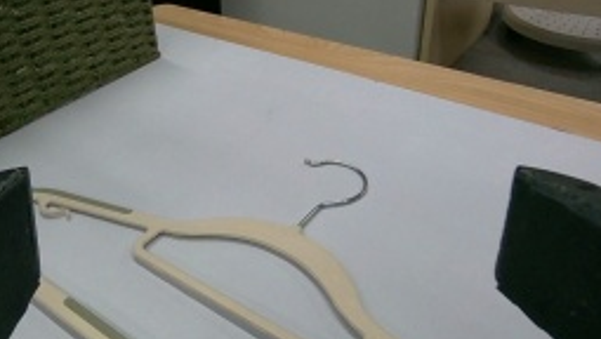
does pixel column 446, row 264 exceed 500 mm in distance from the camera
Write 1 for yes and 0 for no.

0

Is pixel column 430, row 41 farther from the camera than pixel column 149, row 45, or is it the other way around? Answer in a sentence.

Pixel column 430, row 41 lies farther out.

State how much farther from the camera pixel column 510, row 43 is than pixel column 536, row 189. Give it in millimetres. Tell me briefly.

Something like 1856 mm.

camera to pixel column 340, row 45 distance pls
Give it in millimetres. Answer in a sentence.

The camera is 597 mm from pixel column 340, row 45.

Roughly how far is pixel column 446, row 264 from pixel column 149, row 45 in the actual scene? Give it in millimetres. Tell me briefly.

370 mm

